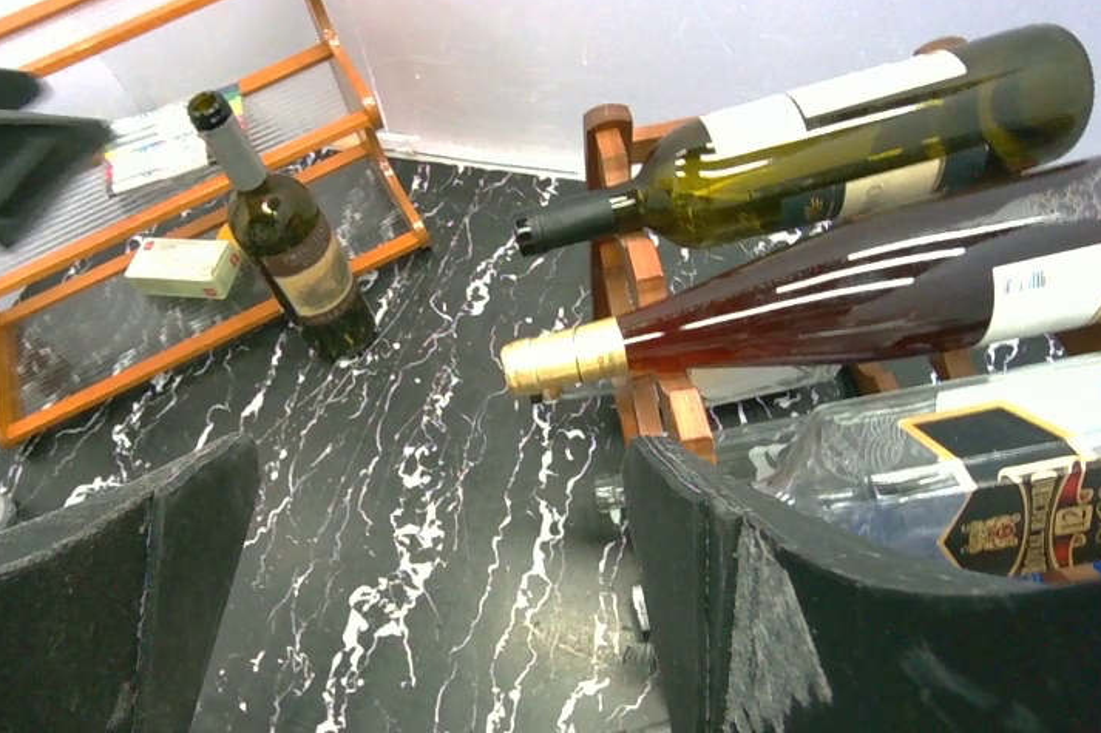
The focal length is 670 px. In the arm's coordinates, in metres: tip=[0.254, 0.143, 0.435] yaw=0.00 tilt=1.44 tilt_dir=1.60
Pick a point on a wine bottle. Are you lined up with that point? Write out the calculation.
Wine bottle: pixel (987, 266)
Where the gripper would land if lowered straight down: (570, 684)
Error right in the image ≈ 0.209 m
Error up in the image ≈ 0.121 m
Image right, in the arm's axes = (cos(yaw), sin(yaw)) = (cos(0.00), sin(0.00)) = (1.000, 0.000)
Image up, in the arm's axes = (-sin(yaw), cos(yaw)) = (0.000, 1.000)
Move = error right · image right + error up · image up = 0.209 · (1.000, 0.000) + 0.121 · (0.000, 1.000) = (0.209, 0.121) m
Goal = tip + move = (0.254, 0.143) + (0.209, 0.121) = (0.463, 0.264) m
Distance to move = √(0.209² + 0.121²) = 0.241 m
Lined up (within 0.02 m)? 0.241 ≥ 0.02, so no
